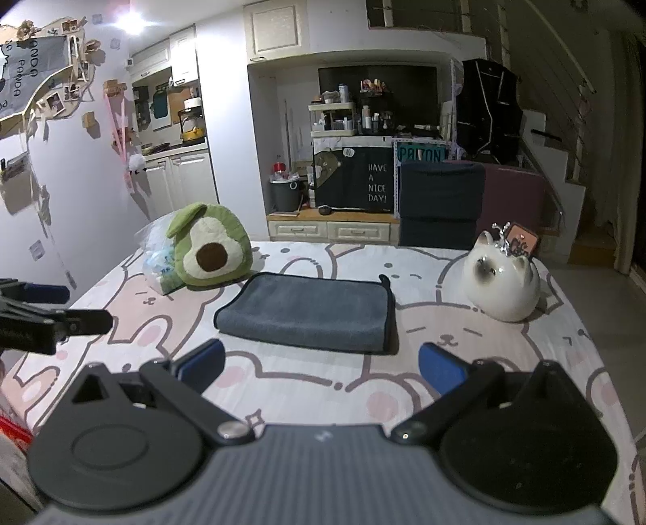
Q: What distance is there between the spot at pixel <403, 109> and the spot at pixel <249, 56>? (Unit: metres)
A: I get 1.3m.
Q: hey which is further back, the spot at pixel <384, 108> or the spot at pixel <485, 309>
A: The spot at pixel <384, 108> is farther.
Q: distance from the spot at pixel <321, 238> to the spot at pixel <271, 421>? (Unit: metres)
A: Around 2.1m, point to point.
